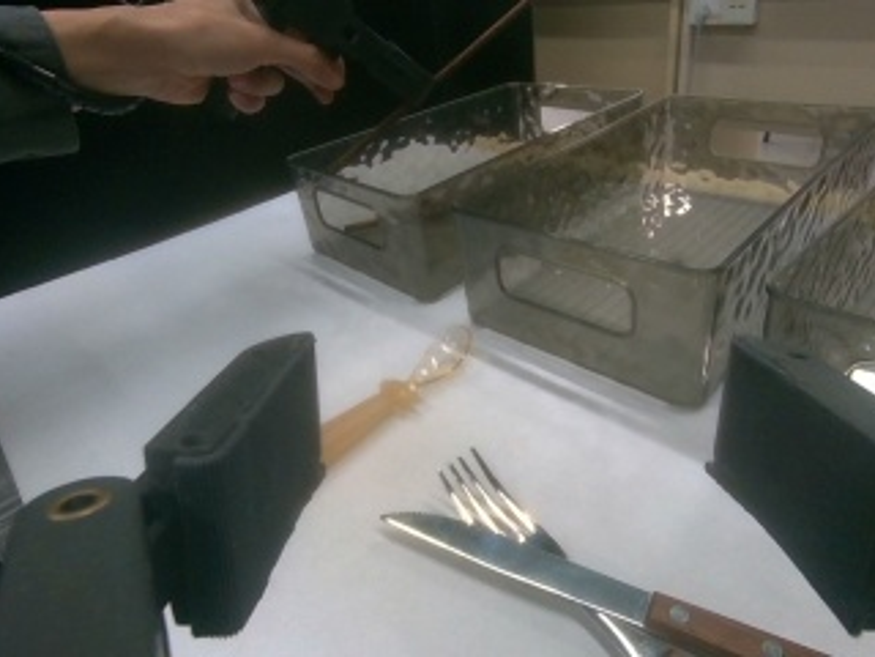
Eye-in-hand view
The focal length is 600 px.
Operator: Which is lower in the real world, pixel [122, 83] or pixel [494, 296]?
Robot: pixel [494, 296]
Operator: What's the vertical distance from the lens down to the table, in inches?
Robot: 7.8
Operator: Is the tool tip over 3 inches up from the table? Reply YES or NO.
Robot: YES.
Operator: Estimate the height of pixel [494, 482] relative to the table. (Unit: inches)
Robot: 0.0
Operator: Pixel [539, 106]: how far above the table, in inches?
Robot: 2.6
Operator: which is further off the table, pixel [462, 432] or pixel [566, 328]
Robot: pixel [566, 328]
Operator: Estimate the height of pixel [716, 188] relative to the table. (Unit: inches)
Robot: 0.6
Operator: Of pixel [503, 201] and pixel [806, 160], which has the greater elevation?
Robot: pixel [503, 201]
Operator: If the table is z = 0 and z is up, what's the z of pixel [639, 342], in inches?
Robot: 1.4
